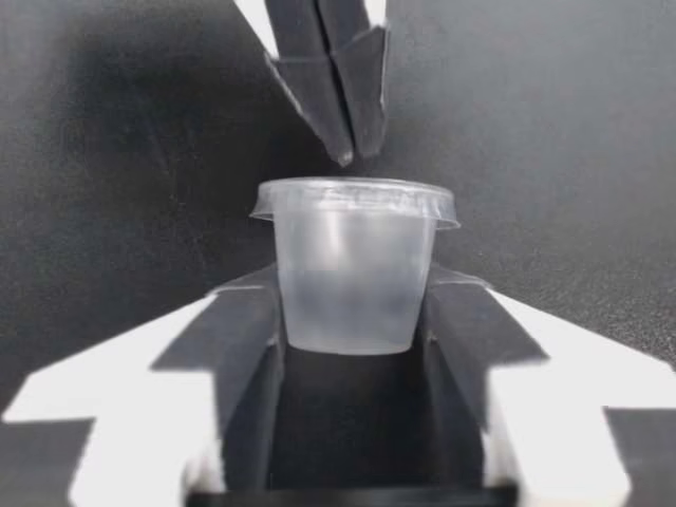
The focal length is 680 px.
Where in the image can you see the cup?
(358, 277)

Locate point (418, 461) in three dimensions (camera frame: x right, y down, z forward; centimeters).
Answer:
(1.3, 4.5, 14.4)

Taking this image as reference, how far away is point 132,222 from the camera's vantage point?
15.5 cm

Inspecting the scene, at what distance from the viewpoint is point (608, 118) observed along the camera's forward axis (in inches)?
7.05

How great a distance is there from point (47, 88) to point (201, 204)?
0.048 m

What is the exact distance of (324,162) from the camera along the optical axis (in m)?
0.165

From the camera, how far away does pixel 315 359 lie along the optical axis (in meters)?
0.149

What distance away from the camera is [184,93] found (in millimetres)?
167

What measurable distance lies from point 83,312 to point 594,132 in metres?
0.134

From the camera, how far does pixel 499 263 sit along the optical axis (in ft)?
0.532

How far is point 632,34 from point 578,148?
37 mm

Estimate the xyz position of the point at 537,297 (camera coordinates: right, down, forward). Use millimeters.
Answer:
(42, 11, 160)

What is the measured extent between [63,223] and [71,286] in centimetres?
1.5

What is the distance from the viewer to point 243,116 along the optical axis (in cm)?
16.7

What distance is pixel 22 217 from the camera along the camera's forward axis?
15.2 centimetres
